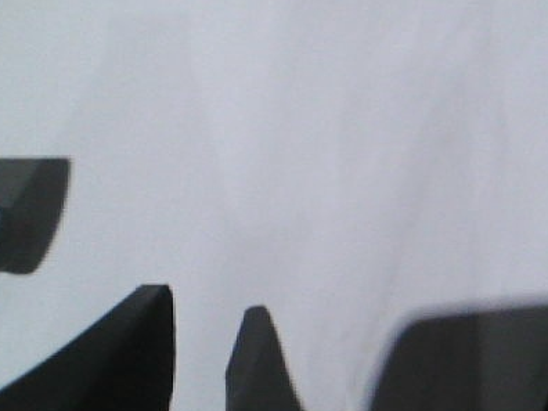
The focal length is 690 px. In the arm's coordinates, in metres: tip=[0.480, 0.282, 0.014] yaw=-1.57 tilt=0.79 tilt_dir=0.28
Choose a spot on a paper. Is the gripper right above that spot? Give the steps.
Paper: pixel (339, 100)
Going straight down, the gripper lands at: (380, 349)
Offset right in the image ≈ -0.011 m
Offset up in the image ≈ 0.060 m
Image right, in the arm's axes = (cos(yaw), sin(yaw)) = (cos(-1.57), sin(-1.57)) = (0.001, -1.000)
Image up, in the arm's axes = (-sin(yaw), cos(yaw)) = (1.000, 0.001)
Move = offset right * image right + offset up * image up = -0.011 * (0.001, -1.000) + 0.060 * (1.000, 0.001) = (0.060, 0.011) m
New position = tip + move = (0.480, 0.282) + (0.060, 0.011) = (0.540, 0.293) m
Distance to move = sqrt(0.060^2 + 0.011^2) = 0.061 m
Lined up (within 0.02 m)? 0.061 >= 0.02, so no
